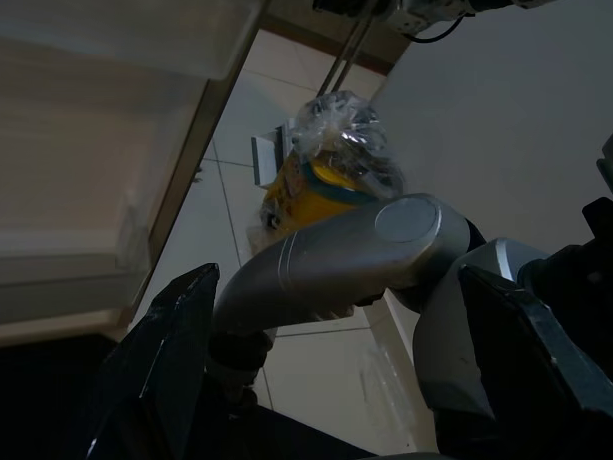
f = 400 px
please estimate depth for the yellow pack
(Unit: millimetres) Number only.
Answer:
995
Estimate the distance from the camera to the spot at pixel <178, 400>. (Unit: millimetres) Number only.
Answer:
80
